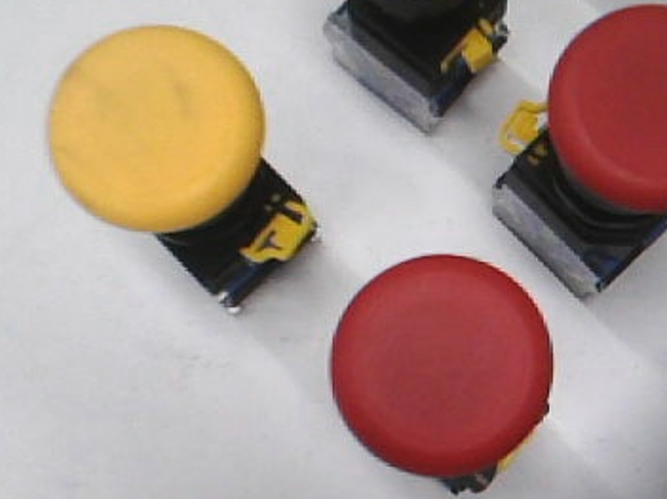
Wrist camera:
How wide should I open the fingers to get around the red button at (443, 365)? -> Looks like 37 mm.
